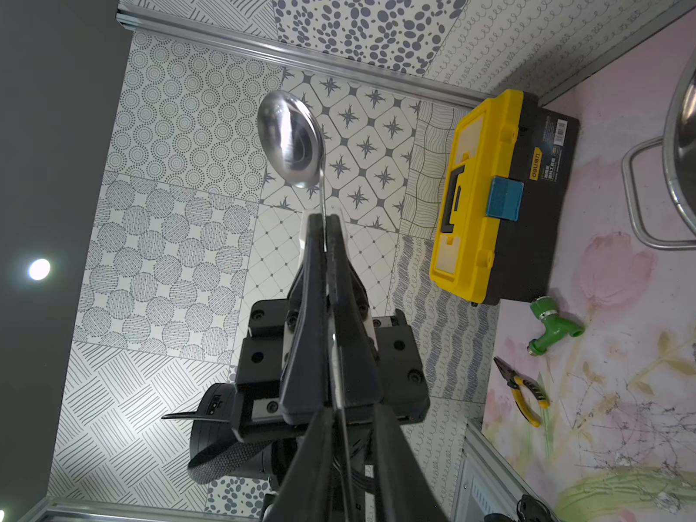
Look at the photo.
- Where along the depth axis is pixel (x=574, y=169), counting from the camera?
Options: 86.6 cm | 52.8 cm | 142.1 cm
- 52.8 cm
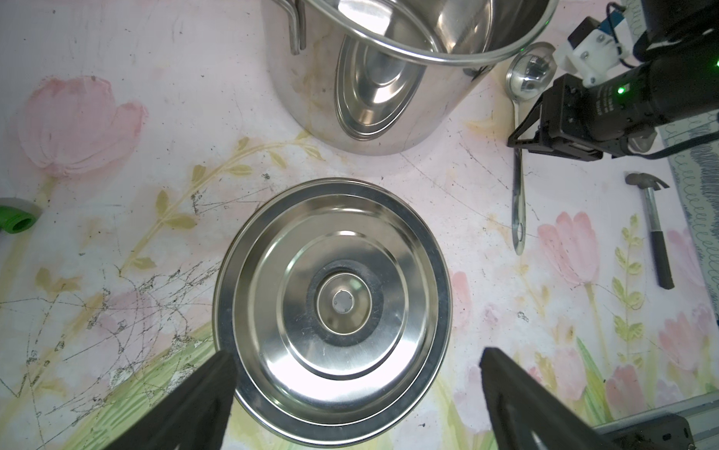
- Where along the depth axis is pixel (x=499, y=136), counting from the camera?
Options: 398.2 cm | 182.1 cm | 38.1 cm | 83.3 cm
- 38.1 cm
